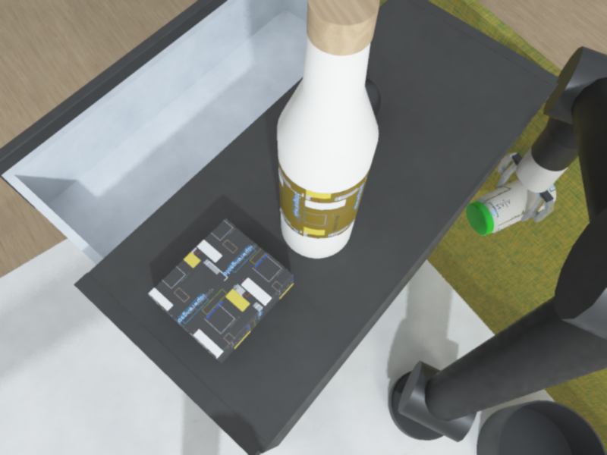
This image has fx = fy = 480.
camera-nearest of the bottle seen at column 328, row 130 and the jar seen at column 502, row 207 = The bottle.
closer to viewer the surface at column 602, row 454 vs the box seen at column 222, row 289 = The box seen at column 222, row 289.
viewer distance to the surface at column 412, row 330 = 901 millimetres.
camera depth of the surface at column 539, row 316 = 410 millimetres.
